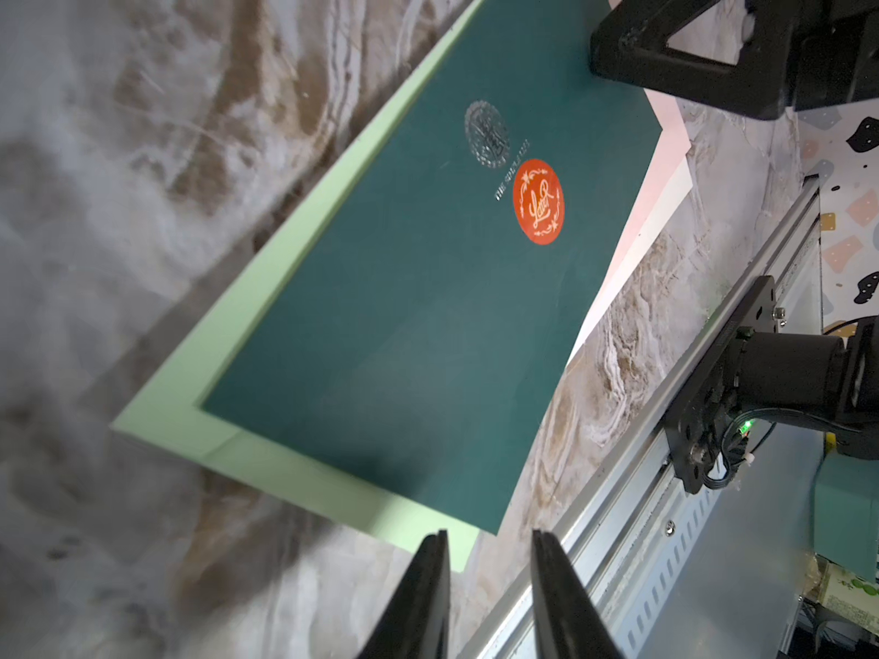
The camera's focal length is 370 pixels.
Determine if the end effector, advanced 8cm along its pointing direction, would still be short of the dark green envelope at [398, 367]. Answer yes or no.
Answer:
no
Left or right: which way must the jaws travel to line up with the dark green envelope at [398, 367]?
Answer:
left
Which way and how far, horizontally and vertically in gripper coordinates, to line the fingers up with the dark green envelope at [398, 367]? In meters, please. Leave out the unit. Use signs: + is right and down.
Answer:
(-0.029, -0.030)
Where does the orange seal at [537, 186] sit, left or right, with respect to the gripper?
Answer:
right
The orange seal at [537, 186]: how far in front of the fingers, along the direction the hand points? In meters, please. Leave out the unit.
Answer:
0.094
